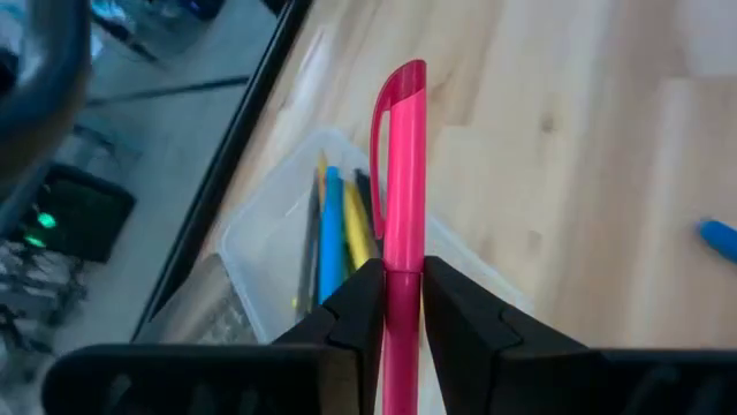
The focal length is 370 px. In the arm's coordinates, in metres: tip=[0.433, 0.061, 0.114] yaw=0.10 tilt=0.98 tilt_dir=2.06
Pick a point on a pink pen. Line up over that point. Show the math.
Pink pen: at (399, 183)
Going straight down, the gripper lands at: (405, 276)
Offset right in the image ≈ 0.009 m
Offset up in the image ≈ 0.017 m
Image right, in the arm's axes = (cos(yaw), sin(yaw)) = (cos(0.10), sin(0.10)) = (0.995, 0.100)
Image up, in the arm's axes = (-sin(yaw), cos(yaw)) = (-0.100, 0.995)
Move = offset right · image right + offset up · image up = 0.009 · (0.995, 0.100) + 0.017 · (-0.100, 0.995) = (0.007, 0.018) m
Goal = tip + move = (0.433, 0.061) + (0.007, 0.018) = (0.440, 0.079) m
Distance to move = √(0.007² + 0.018²) = 0.019 m
Lined up before moving (within 0.02 m)? 0.019 < 0.02, so yes
